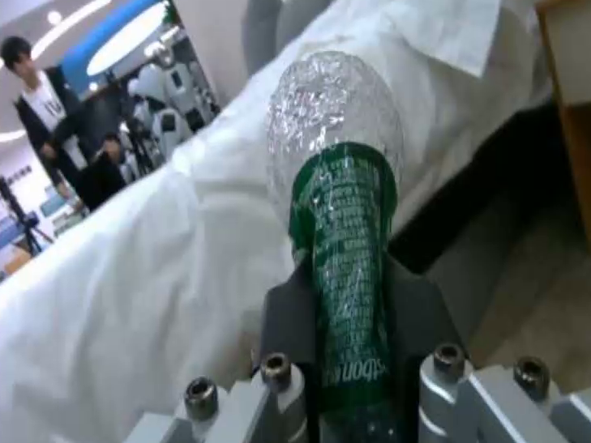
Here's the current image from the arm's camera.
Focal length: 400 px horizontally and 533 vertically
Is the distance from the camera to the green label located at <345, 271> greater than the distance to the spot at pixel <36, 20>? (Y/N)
N
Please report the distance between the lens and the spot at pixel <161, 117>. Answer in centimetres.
225.5 centimetres
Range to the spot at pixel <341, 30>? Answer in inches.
30.8 inches
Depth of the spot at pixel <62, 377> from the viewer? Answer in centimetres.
50.1 centimetres
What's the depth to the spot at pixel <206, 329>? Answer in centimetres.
54.7 centimetres
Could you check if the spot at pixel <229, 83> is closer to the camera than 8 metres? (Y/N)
Y
